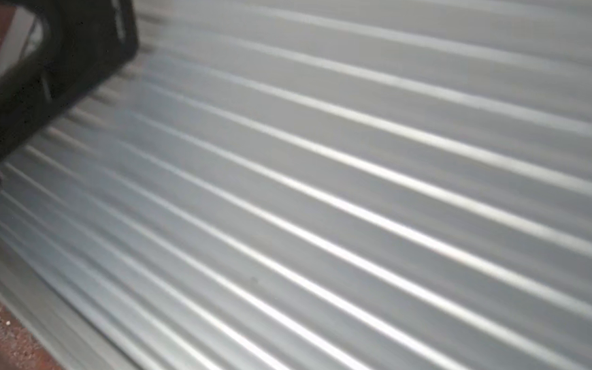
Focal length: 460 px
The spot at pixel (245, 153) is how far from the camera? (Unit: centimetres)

Its depth is about 6.7 cm.

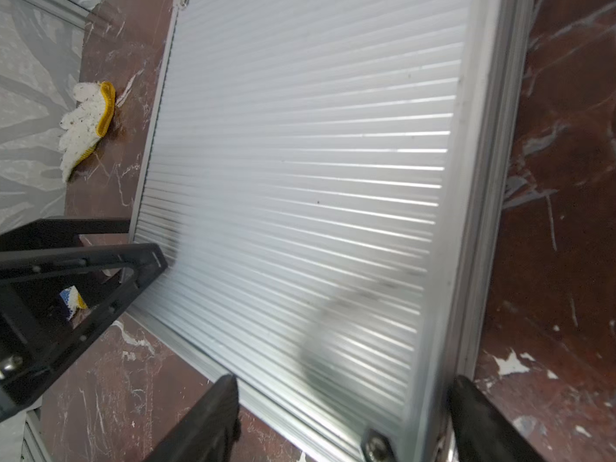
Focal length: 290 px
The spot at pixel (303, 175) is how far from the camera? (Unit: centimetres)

Its depth is about 12.0 cm.

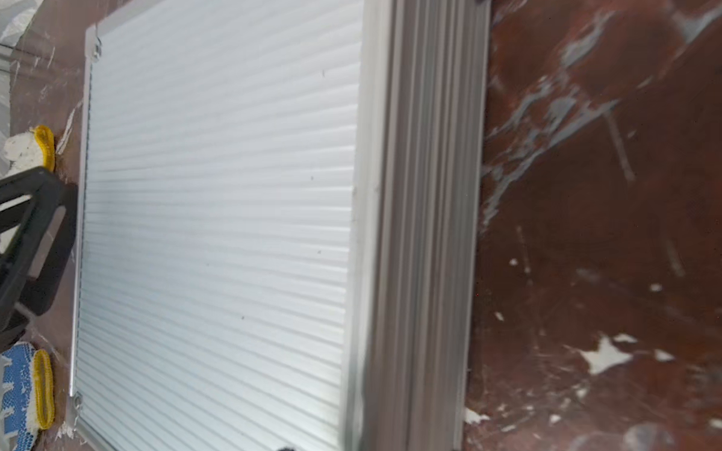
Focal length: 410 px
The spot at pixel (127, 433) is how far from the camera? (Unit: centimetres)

Its depth is about 17.8 cm.

